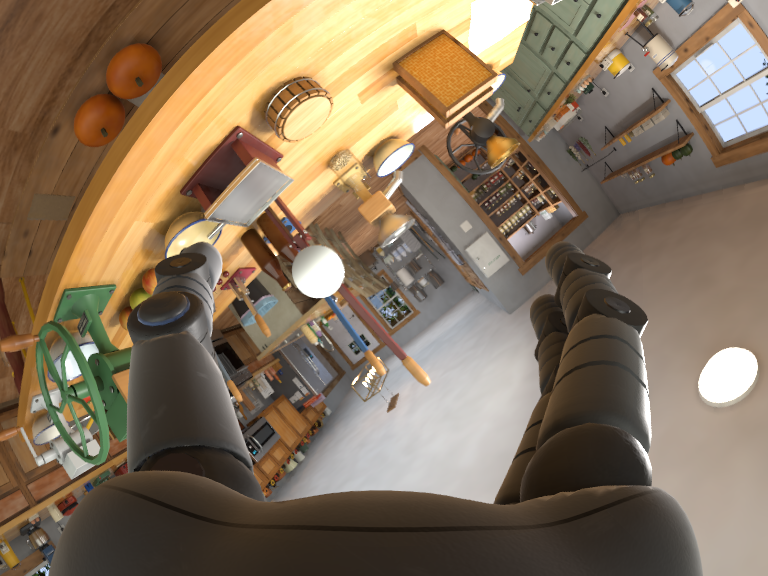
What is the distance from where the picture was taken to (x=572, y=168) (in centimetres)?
381.5

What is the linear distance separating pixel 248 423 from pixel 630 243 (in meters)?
5.65

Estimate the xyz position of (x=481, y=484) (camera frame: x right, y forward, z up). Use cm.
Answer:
(56.6, 162.1, -114.1)

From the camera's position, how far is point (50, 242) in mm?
880

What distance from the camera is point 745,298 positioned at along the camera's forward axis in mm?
947

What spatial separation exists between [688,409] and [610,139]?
10.714 ft

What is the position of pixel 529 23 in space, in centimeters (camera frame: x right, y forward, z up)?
(118.4, 188.4, 215.3)

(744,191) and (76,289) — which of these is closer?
(76,289)

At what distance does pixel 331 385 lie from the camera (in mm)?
7696

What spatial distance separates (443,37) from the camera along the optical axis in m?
0.64

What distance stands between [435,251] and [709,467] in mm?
7819

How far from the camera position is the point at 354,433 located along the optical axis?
4.38m

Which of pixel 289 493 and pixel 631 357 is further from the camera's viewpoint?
pixel 289 493

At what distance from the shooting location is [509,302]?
4102mm

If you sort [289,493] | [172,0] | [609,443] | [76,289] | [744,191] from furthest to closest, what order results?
[289,493]
[744,191]
[172,0]
[76,289]
[609,443]

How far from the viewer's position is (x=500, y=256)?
3.93 m

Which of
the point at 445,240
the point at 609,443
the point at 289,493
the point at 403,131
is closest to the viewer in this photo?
the point at 609,443

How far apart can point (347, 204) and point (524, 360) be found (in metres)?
2.85

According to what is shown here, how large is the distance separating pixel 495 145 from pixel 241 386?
4.60 meters

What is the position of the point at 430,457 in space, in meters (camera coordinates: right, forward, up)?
(0.367, 2.349, -1.338)

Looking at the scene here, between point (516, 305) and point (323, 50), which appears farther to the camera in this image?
point (516, 305)

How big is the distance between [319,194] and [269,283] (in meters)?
2.40

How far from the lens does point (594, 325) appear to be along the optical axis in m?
0.07
